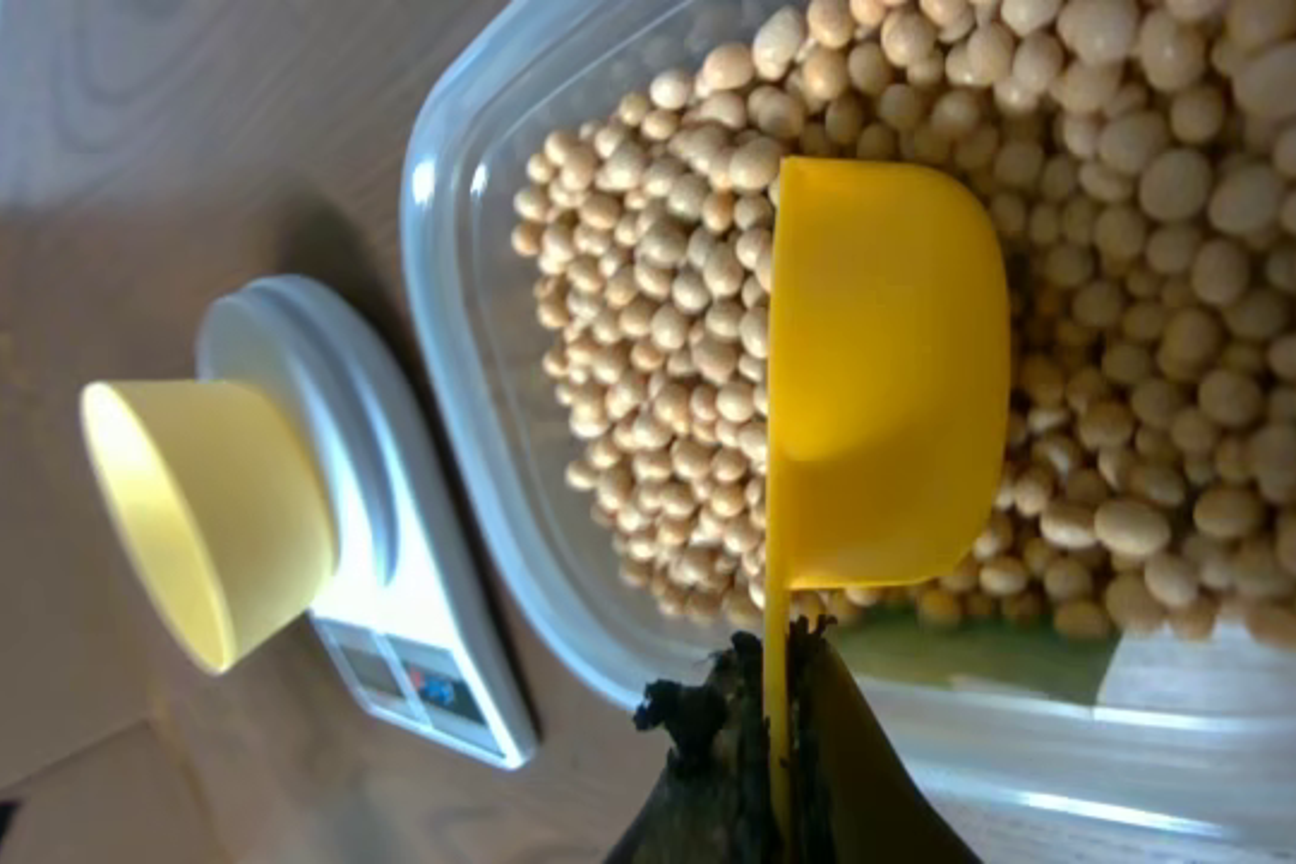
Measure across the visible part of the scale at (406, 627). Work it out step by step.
Physical span ~ 22.1 cm
Edge pixels: (256, 281), (479, 759)
Apparent span = sqrt((479 - 256)**2 + (759 - 281)**2) = 527 px
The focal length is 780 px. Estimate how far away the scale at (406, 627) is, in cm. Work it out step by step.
Depth = focal length * physical span / apparent span = 780 * 22.1 / 527 = 32.7 cm
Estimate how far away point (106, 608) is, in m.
0.88
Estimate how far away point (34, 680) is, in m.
0.83
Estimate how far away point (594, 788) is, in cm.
31.6
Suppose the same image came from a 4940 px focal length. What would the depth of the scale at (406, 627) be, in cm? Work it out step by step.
Depth = focal length * physical span / apparent span = 4940 * 22.1 / 527 = 207.2 cm
